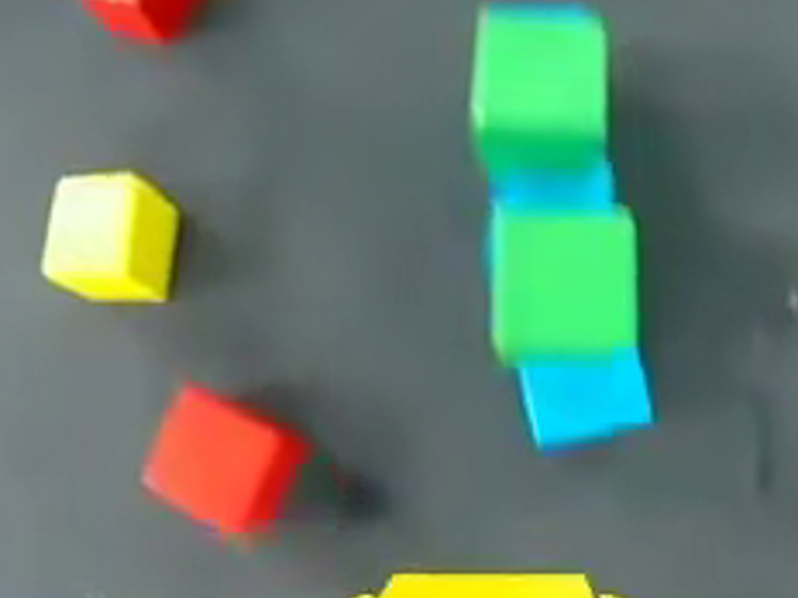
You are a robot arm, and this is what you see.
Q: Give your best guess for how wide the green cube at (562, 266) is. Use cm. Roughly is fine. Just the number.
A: 3
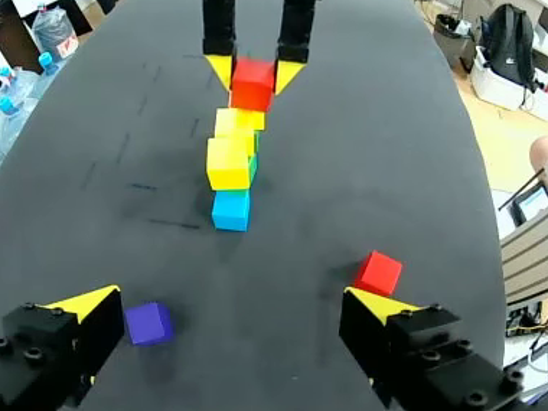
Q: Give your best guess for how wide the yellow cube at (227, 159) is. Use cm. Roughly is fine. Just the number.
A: 3
